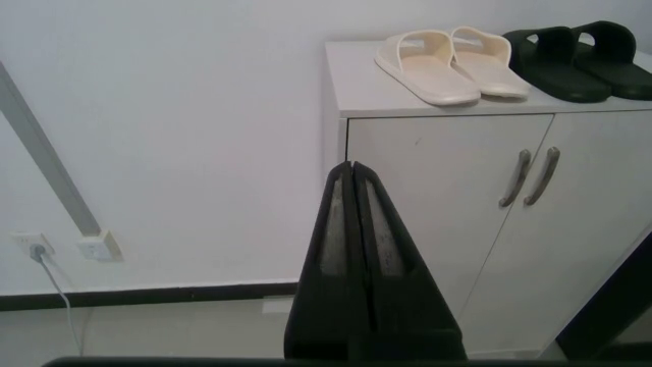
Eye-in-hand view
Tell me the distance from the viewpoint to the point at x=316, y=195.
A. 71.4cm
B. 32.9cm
A
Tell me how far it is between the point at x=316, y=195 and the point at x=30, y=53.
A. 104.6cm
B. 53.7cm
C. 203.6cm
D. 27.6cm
B
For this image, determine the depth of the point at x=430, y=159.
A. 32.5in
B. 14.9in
B
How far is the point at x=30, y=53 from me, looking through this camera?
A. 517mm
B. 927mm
A
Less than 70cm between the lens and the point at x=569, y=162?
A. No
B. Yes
B
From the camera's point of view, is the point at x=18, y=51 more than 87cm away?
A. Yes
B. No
B
